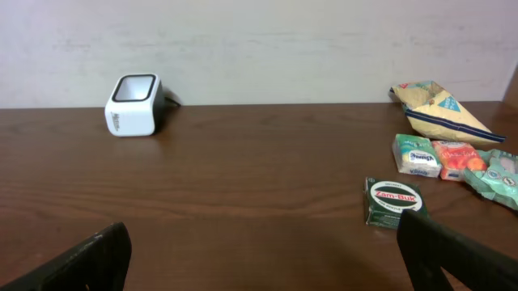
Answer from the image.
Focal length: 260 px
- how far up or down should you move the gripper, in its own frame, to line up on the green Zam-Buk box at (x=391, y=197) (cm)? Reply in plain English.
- Go 11.4cm down.
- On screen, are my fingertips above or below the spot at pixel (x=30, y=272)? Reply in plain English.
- The fingertips appear above the spot at pixel (x=30, y=272) in the picture.
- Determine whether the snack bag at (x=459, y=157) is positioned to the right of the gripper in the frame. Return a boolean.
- True
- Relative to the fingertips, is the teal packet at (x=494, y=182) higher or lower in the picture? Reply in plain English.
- In the picture, the teal packet at (x=494, y=182) appears higher than the fingertips.
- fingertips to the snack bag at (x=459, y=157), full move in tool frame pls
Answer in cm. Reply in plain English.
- Go 28.9cm right, 10.0cm down and 26.2cm forward.
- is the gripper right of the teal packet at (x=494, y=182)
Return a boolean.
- False
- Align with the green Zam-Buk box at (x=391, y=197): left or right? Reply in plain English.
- Confirmed: right.
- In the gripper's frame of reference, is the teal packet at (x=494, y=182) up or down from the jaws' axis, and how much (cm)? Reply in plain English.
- It's 10.9cm down in the gripper's frame.
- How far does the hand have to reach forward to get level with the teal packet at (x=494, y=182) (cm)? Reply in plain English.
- Close to 21.0cm.
